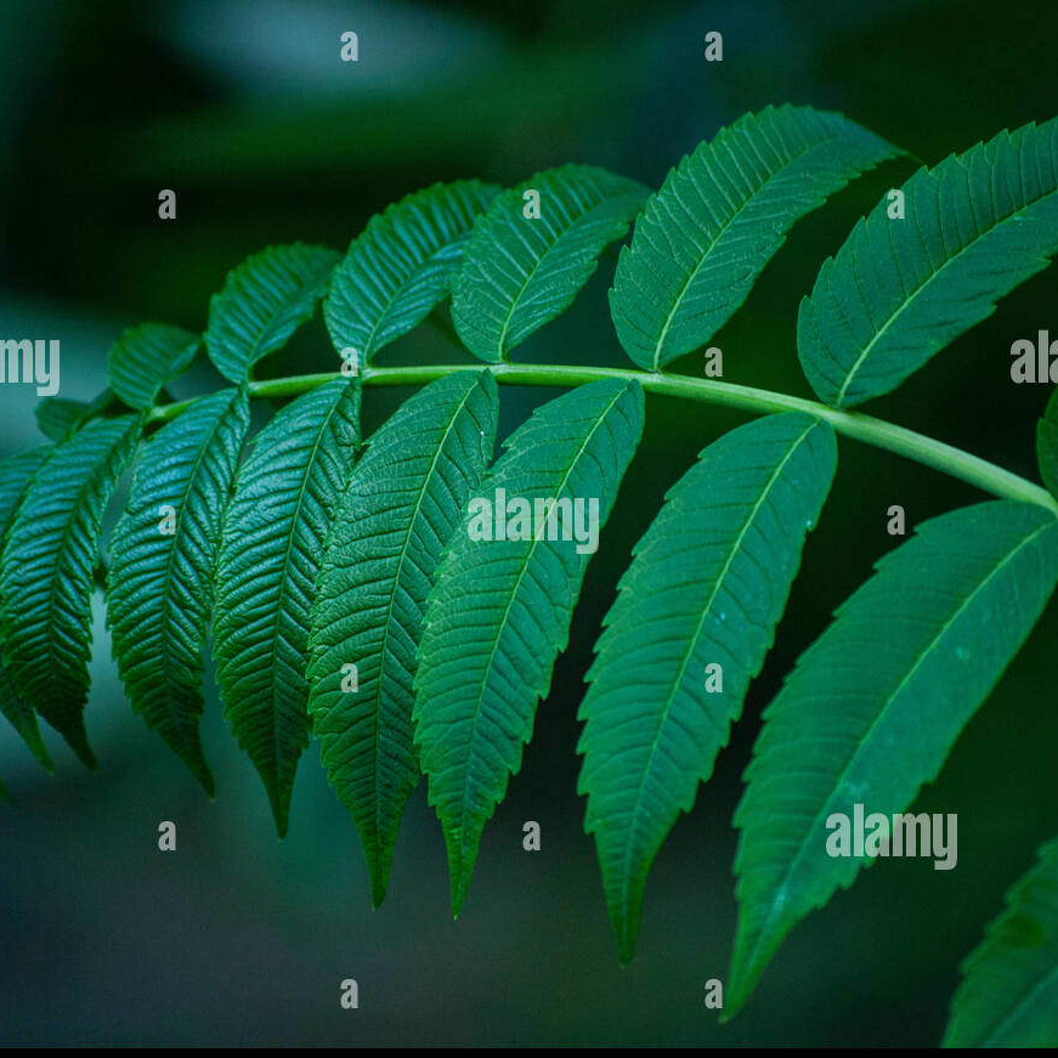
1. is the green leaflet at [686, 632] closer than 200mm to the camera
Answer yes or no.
No
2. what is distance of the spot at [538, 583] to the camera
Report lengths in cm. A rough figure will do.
28
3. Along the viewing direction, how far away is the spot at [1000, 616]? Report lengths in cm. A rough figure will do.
26
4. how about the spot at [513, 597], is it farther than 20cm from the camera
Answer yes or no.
Yes
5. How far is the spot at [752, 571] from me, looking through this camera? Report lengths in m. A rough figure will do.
0.27
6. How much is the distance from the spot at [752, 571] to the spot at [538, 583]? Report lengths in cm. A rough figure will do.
4
